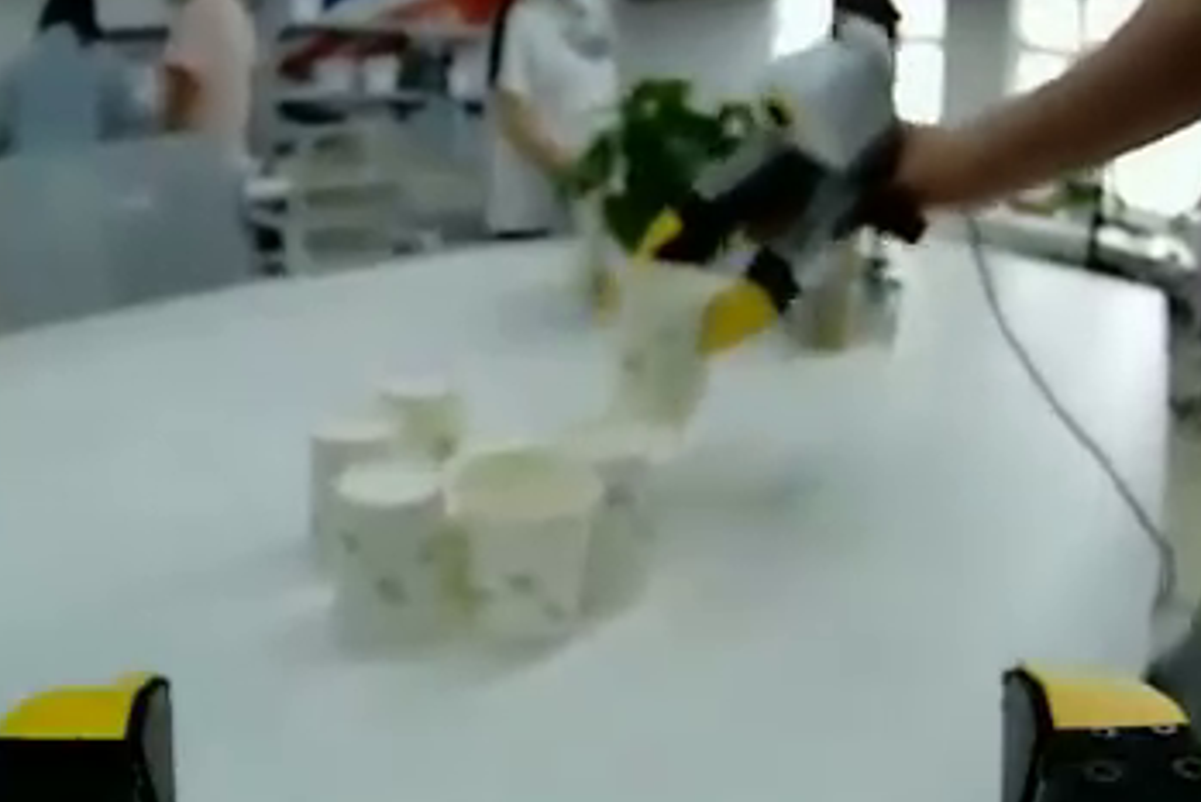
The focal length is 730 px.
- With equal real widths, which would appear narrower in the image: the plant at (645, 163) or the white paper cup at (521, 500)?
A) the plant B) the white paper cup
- A
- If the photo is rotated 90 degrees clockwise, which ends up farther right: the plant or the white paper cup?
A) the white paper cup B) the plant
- B
